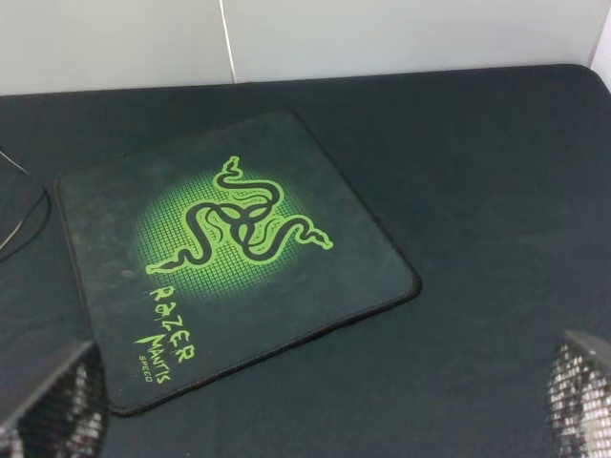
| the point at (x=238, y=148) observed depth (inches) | 22.5 |
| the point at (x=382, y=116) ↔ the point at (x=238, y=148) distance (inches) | 6.0 |
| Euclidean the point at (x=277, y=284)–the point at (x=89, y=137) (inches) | 11.0 |
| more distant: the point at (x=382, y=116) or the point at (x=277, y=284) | point at (x=382, y=116) |
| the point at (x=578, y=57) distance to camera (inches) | 25.5 |
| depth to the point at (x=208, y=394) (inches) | 15.8 |
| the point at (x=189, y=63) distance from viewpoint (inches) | 25.1 |
